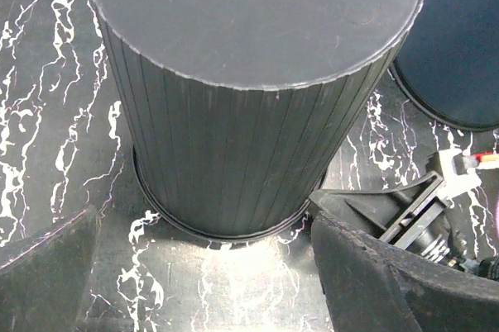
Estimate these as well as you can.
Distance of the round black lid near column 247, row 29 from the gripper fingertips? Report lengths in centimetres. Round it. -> 9
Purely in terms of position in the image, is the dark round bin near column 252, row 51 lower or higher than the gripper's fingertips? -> higher
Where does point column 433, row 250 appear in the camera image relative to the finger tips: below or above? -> below
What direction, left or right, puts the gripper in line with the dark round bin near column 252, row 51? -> right
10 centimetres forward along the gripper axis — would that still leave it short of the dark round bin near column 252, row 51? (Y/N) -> N
